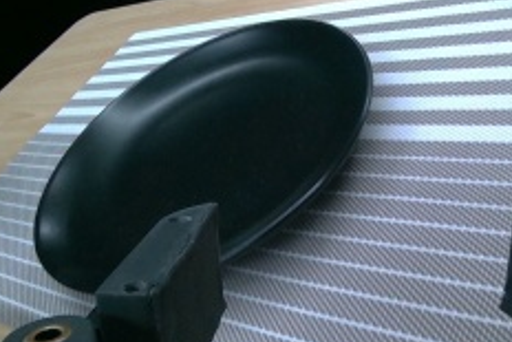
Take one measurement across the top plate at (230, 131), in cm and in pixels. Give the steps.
Actual span ≈ 20.2 cm
Edge pixels: (45, 268), (361, 46)
Span in pixels = √((361 − 45)² + (268 − 46)²) = 386 px
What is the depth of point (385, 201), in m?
0.224
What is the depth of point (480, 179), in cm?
21.2
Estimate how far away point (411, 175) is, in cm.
22.8
